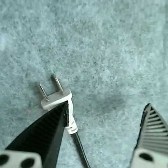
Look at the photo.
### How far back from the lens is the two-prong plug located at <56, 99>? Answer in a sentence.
The two-prong plug located at <56, 99> has a depth from the camera of 116 mm.

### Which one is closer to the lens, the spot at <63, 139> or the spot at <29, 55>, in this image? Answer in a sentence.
The spot at <63, 139> and the spot at <29, 55> differ in depth, and the closer of them is the spot at <29, 55>.

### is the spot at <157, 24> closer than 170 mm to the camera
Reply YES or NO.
YES

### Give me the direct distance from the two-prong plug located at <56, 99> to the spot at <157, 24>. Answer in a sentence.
The real-world distance between the two-prong plug located at <56, 99> and the spot at <157, 24> is approximately 85 mm.

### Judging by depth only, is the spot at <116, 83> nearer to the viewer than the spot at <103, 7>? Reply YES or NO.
NO

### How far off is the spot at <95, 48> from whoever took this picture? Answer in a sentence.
By my estimate, the spot at <95, 48> is 108 mm from the camera.

